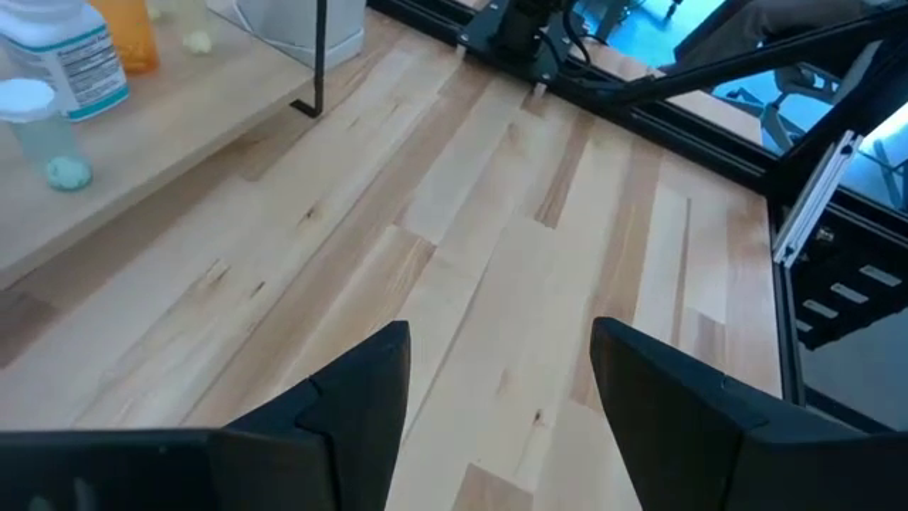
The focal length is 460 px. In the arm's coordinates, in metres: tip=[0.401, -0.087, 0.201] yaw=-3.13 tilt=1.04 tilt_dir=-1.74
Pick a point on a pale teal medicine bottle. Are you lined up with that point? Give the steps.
Pale teal medicine bottle: pixel (30, 108)
Going straight down, the gripper lands at: (373, 503)
Offset right in the image ≈ -0.209 m
Offset up in the image ≈ 0.151 m
Image right, in the arm's axes = (cos(yaw), sin(yaw)) = (cos(-3.13), sin(-3.13)) = (-1.000, -0.012)
Image up, in the arm's axes = (-sin(yaw), cos(yaw)) = (0.012, -1.000)
Move = offset right × image right + offset up × image up = -0.209 × (-1.000, -0.012) + 0.151 × (0.012, -1.000) = (0.211, -0.148) m
New position = tip + move = (0.401, -0.087) + (0.211, -0.148) = (0.612, -0.235) m
Distance to move = √(0.211² + (-0.148)²) = 0.258 m
Lined up (within 0.02 m)? 0.258 ≥ 0.02, so no
